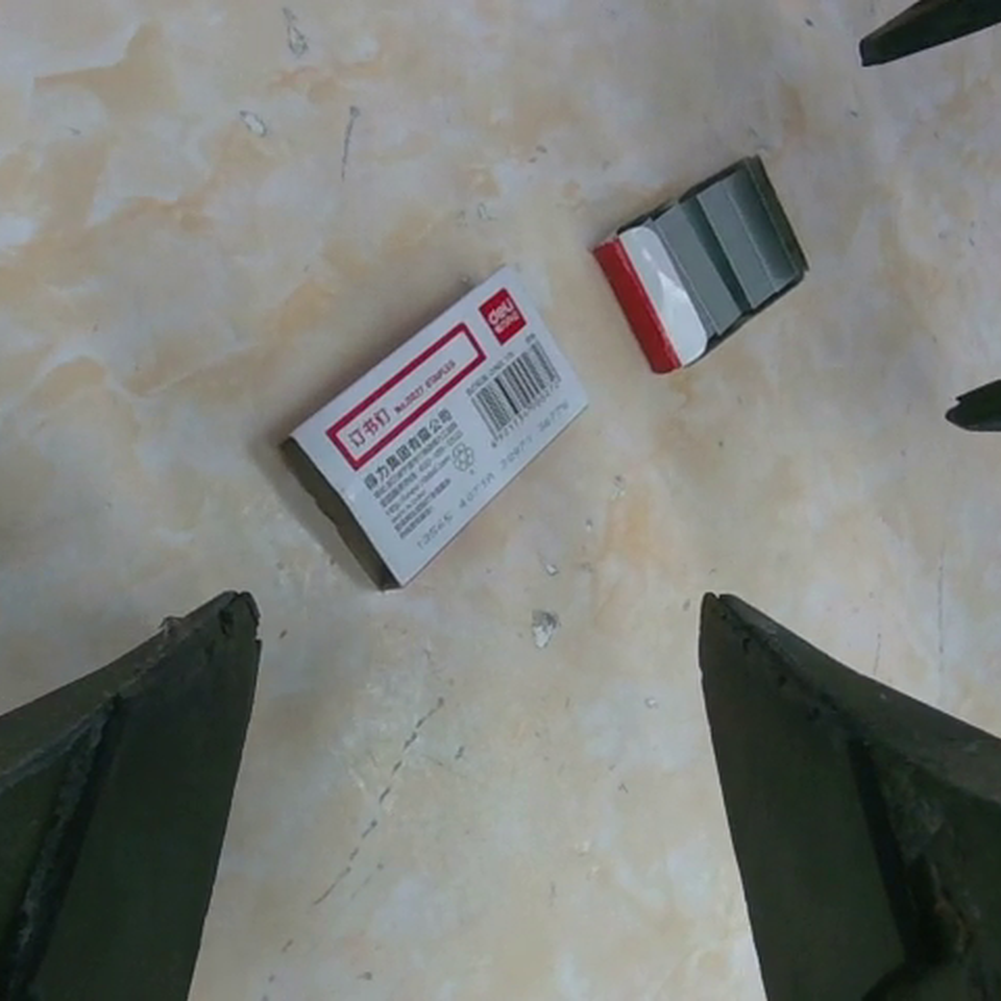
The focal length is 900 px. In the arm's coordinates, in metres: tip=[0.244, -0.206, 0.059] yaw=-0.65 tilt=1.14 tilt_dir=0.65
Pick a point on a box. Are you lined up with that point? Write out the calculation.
Box: at (426, 436)
Spot straight below the gripper: (358, 630)
Error right in the image ≈ 0.008 m
Error up in the image ≈ 0.039 m
Image right, in the arm's axes = (cos(yaw), sin(yaw)) = (cos(-0.65), sin(-0.65)) = (0.796, -0.605)
Image up, in the arm's axes = (-sin(yaw), cos(yaw)) = (0.605, 0.796)
Move = error right · image right + error up · image up = 0.008 · (0.796, -0.605) + 0.039 · (0.605, 0.796) = (0.030, 0.026) m
New position = tip + move = (0.244, -0.206) + (0.030, 0.026) = (0.274, -0.180) m
Length of the move = √(0.030² + 0.026²) = 0.040 m
Lined up (within 0.02 m)? 0.040 ≥ 0.02, so no
